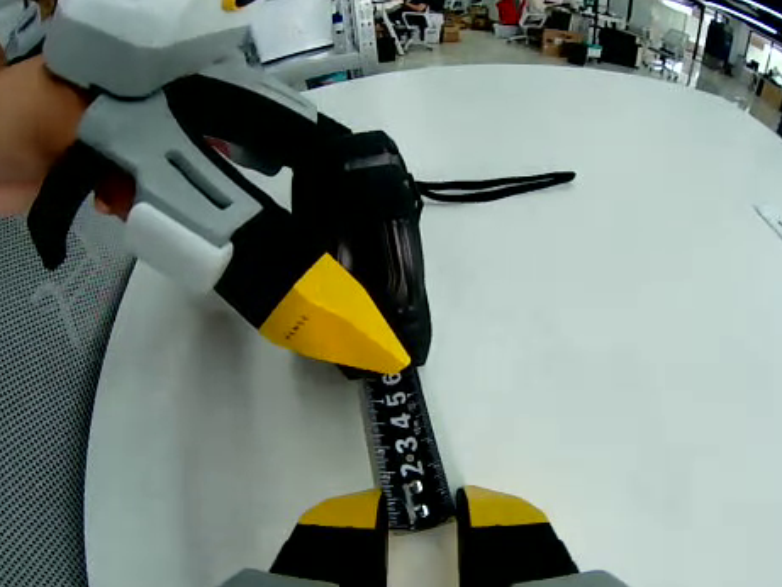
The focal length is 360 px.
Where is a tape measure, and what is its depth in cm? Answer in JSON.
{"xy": [407, 465], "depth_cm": 11.7}
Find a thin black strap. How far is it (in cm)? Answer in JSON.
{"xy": [491, 189], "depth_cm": 23.5}
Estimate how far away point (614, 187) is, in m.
0.238
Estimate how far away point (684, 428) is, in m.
0.128
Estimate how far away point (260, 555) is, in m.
0.108
